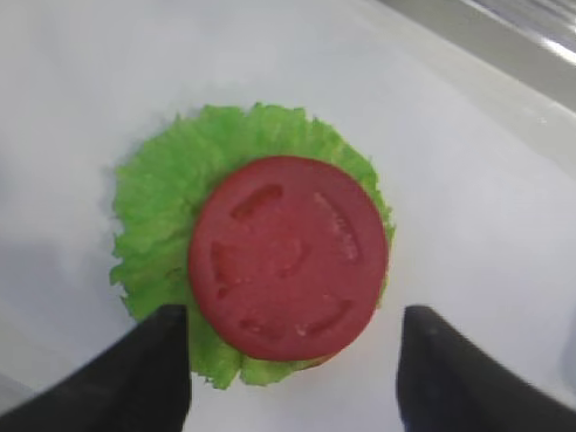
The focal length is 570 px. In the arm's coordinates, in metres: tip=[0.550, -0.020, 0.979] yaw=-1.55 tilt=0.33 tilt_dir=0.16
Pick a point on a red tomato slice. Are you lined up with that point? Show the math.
Red tomato slice: at (289, 242)
Where the gripper would land: (306, 279)
Error right in the picture: about -0.007 m
Error up in the picture: about 0.015 m
Picture right, in the arm's axes = (cos(yaw), sin(yaw)) = (cos(-1.55), sin(-1.55)) = (0.021, -1.000)
Picture up, in the arm's axes = (-sin(yaw), cos(yaw)) = (1.000, 0.021)
Move = error right * picture right + error up * picture up = -0.007 * (0.021, -1.000) + 0.015 * (1.000, 0.021) = (0.015, 0.007) m
Goal = tip + move = (0.550, -0.020) + (0.015, 0.007) = (0.565, -0.013) m
Distance to move = sqrt(0.015^2 + 0.007^2) = 0.017 m
Lined up (within 0.02 m)? 0.017 < 0.02, so yes
